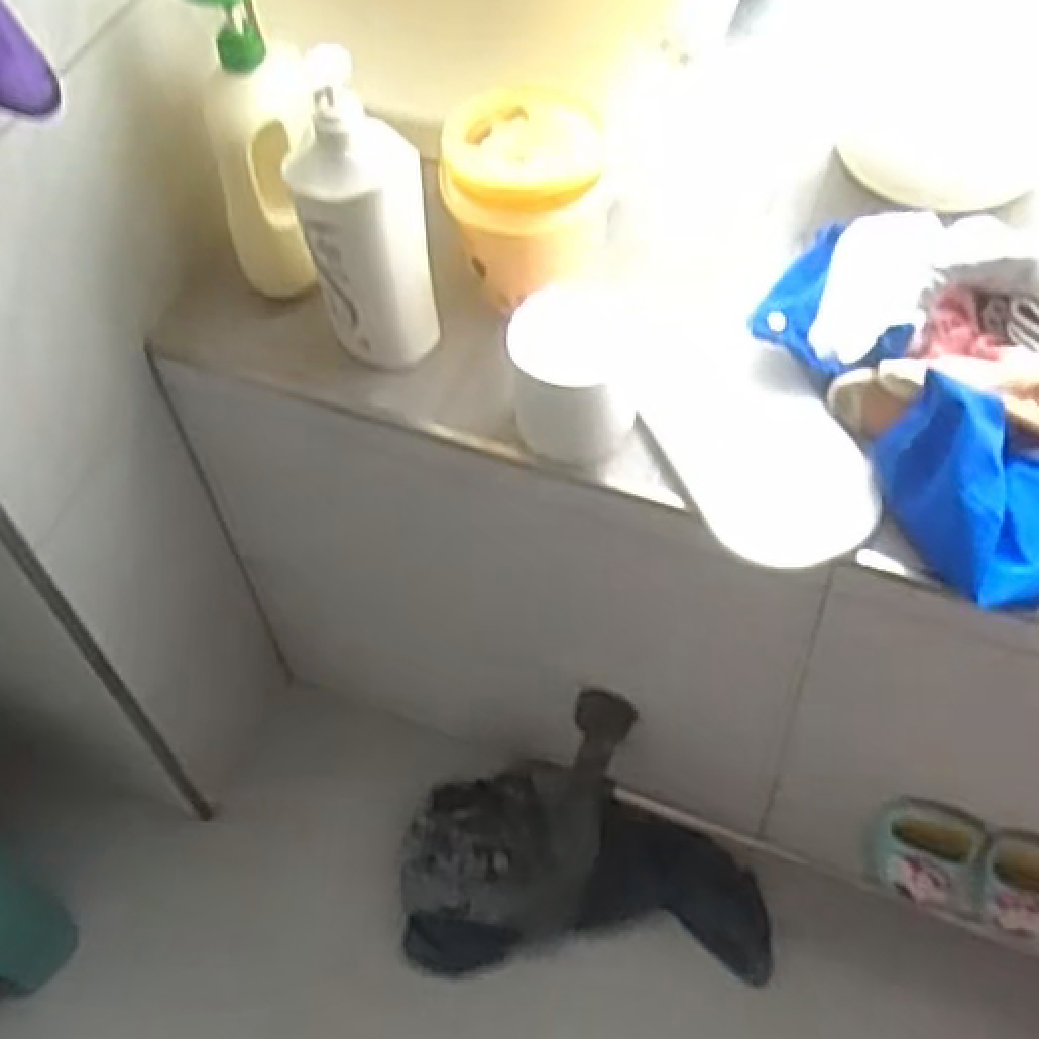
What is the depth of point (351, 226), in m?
0.910
